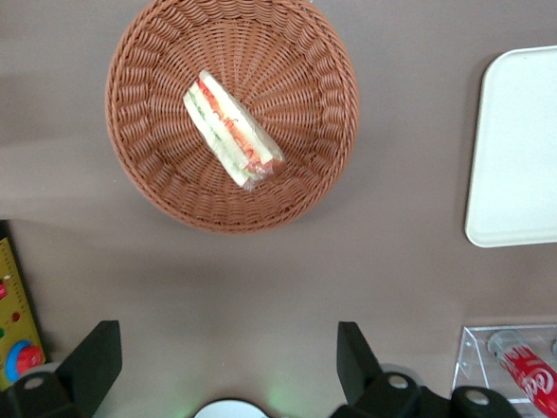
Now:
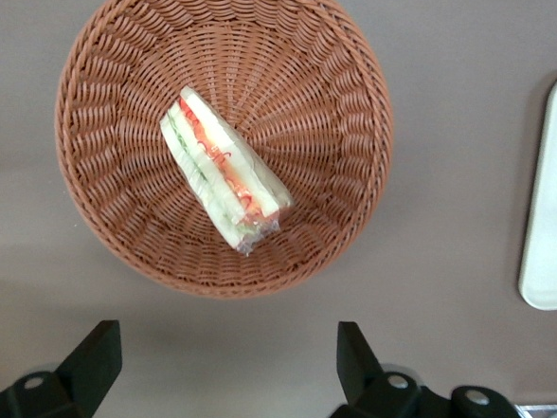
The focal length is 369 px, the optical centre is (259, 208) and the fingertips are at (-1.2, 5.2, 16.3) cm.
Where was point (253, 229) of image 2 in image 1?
[254, 172]
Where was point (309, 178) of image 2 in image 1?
[297, 141]
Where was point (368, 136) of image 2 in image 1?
[341, 108]
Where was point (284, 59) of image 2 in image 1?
[278, 48]
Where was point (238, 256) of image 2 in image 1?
[243, 203]
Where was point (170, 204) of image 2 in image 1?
[190, 162]
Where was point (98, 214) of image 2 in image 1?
[136, 169]
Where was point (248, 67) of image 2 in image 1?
[250, 55]
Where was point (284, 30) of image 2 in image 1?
[277, 26]
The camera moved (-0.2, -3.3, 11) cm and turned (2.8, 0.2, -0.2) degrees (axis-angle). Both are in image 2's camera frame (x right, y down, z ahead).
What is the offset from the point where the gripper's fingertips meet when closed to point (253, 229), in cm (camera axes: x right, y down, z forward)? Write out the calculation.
Same point in image 1: (254, 172)
Lens distortion: small
Without the rotation = (254, 172) rotated by (-2.8, -0.2, 0.2) degrees = (253, 190)
Parallax in y = 190 − 229 = -39 px
Pixels from centre = 190 − 208 = -18 px
Depth = (focal length × move down − pixels from centre × move ahead) / parallax = (369 × (-3.3) − (-18) × 11) / (-39) = (-1217.7 − (-198)) / (-39) = -1019.7 / (-39) = 26.1 cm
Right of the camera = (x − centre x) × depth / focal length = (253 − 259) × 26.1 / 369 = -0.4 cm
Down from the camera = (y − centre y) × depth / focal length = (229 − 208) × 26.1 / 369 = 1.5 cm
Offset = (right, down, depth) − fingertips = (-0.4, 1.5, 26.1) − (-1.2, 5.2, 16.3) = (0.8, -3.7, 9.8) cm
If I closed now, would that point be between the fingertips? no
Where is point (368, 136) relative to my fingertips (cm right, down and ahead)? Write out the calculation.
Same point in image 1: (341, 108)
Lens distortion: small
Without the rotation = (341, 108) rotated by (-2.8, -0.2, 0.2) degrees = (339, 127)
Parallax in x = 339 − 368 = -29 px
Pixels from centre = 339 − 259 = 80 px
Depth = (focal length × move right − pixels from centre × move ahead) / parallax = (369 × (-0.2) − 80 × 11) / (-29) = (-73.8 − 880) / (-29) = -953.8 / (-29) = 32.9 cm
Right of the camera = (x − centre x) × depth / focal length = (368 − 259) × 32.9 / 369 = 9.7 cm
Down from the camera = (y − centre y) × depth / focal length = (136 − 208) × 32.9 / 369 = -6.4 cm
Offset = (right, down, depth) − fingertips = (9.7, -6.4, 32.9) − (-1.2, 5.2, 16.3) = (10.9, -11.6, 16.6) cm
If I closed now, would that point be between the fingertips? no
